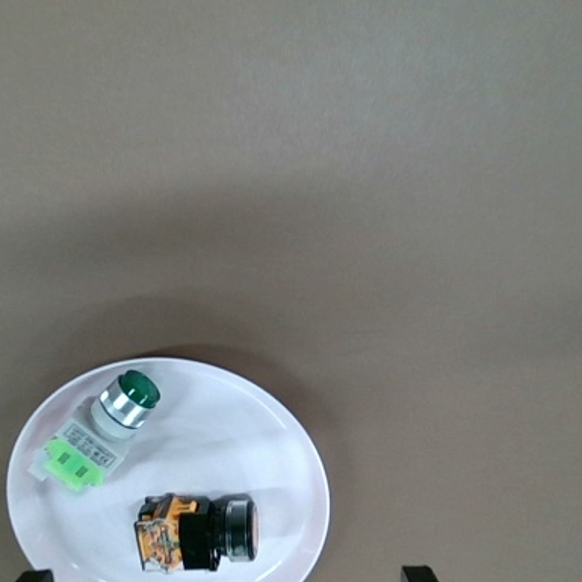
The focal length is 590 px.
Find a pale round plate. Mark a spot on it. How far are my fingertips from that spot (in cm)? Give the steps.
Where the fingertips would meet: at (227, 578), depth ≈ 16.4 cm
Pale round plate: at (218, 437), depth ≈ 33.8 cm
Forward = object depth - fingertip depth = 33.8 - 16.4 = 17.4 cm
Right of the fingertips ≈ -1.7 cm
Down from the fingertips ≈ -1.8 cm
Total distance = √(forward² + right² + down²) = √(17.4² + (-1.7)² + (-1.8)²) = 17.6 cm
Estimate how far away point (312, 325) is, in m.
0.32
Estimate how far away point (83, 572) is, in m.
0.36
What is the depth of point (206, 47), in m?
0.27
